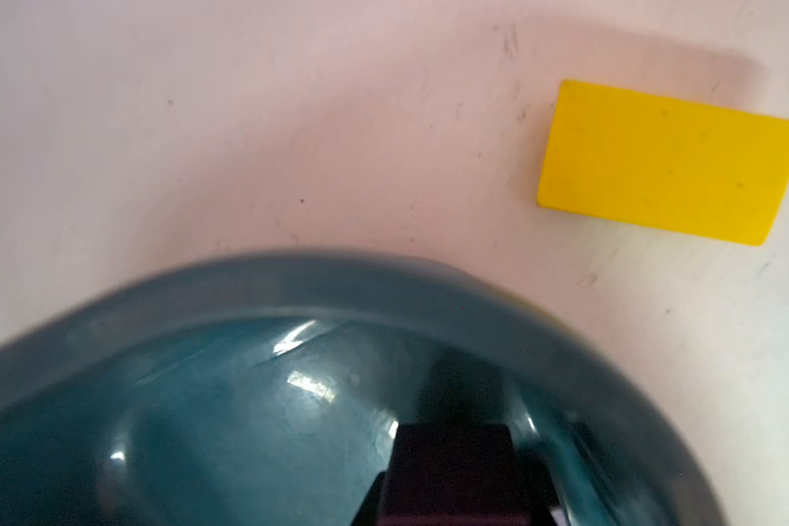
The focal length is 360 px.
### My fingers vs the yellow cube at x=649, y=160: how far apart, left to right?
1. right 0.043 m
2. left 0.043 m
1

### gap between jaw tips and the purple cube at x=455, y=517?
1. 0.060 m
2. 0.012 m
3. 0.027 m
3

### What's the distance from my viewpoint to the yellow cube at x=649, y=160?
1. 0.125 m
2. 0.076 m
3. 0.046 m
2

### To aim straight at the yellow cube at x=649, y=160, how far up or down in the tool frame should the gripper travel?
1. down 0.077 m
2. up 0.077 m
2

